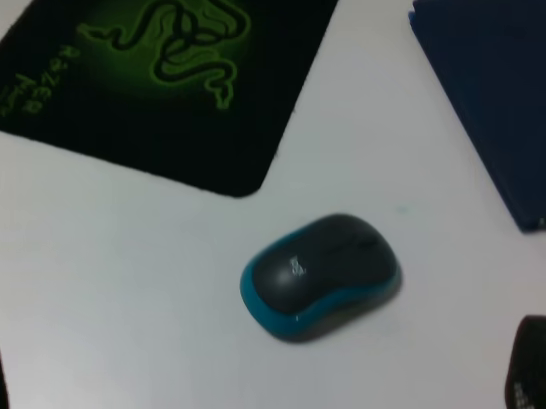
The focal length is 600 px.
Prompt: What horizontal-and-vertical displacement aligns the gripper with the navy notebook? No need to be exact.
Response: 7 inches right; 1 inch up

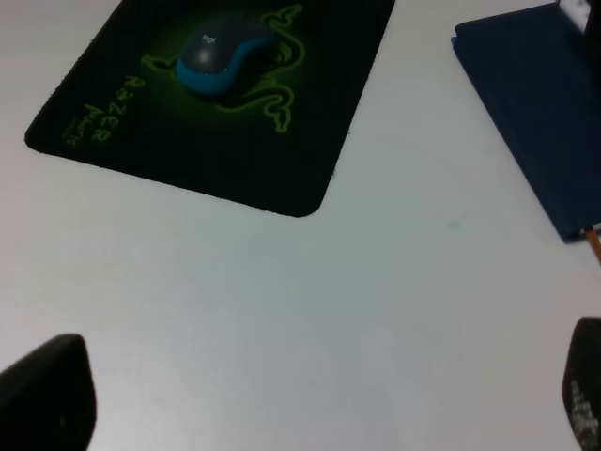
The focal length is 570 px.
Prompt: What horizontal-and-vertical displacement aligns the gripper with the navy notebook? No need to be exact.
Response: 7 inches right; 1 inch up

